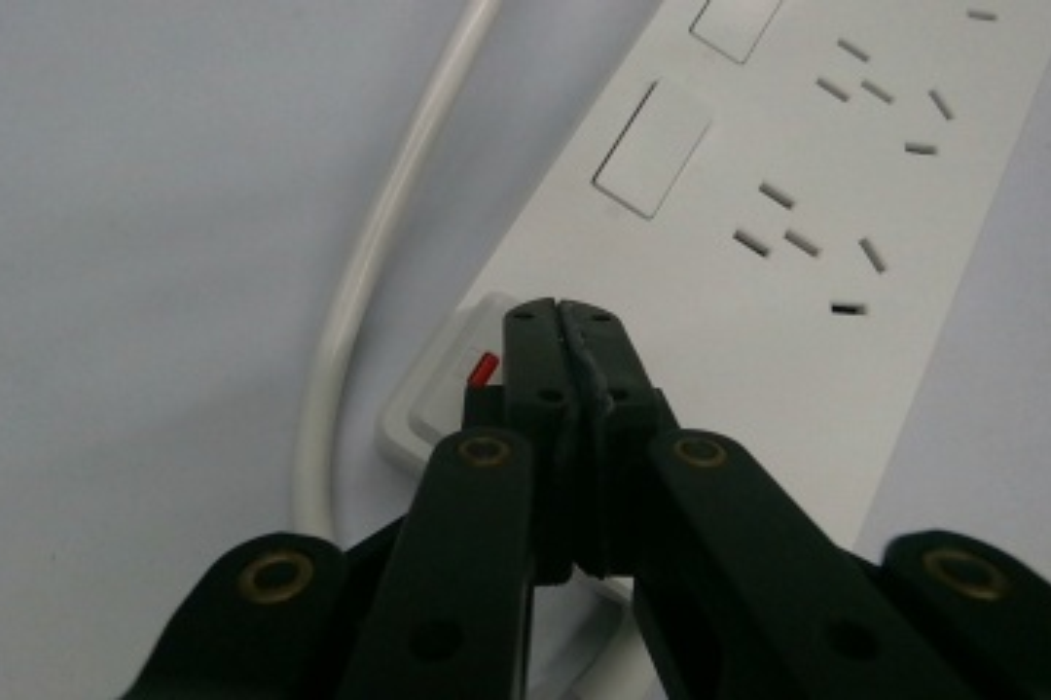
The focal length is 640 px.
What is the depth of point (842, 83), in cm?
13.8
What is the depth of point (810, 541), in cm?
6.0
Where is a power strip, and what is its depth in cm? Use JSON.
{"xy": [757, 211], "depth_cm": 12.7}
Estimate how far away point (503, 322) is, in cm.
10.7
